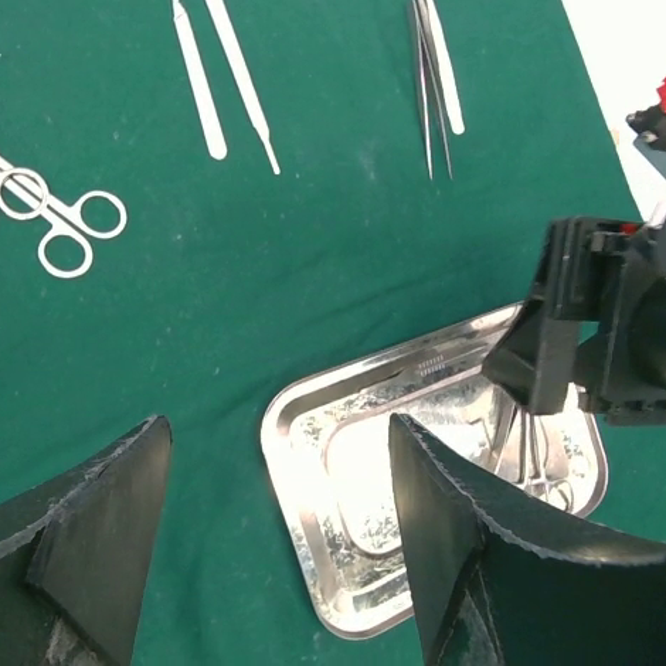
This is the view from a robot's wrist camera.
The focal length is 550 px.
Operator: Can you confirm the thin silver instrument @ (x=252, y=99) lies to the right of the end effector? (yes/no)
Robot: no
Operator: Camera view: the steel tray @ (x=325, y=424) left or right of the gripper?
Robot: With respect to the fingers, the steel tray @ (x=325, y=424) is located on the right.
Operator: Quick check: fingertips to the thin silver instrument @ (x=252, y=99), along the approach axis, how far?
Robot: Moving straight along its axis, the tool tip reaches the level of the thin silver instrument @ (x=252, y=99) after 26.9 centimetres.
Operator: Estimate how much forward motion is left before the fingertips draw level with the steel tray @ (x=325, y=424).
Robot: Along the gripper's pointing direction, the steel tray @ (x=325, y=424) lies ahead of the fingertips by 10.9 centimetres.
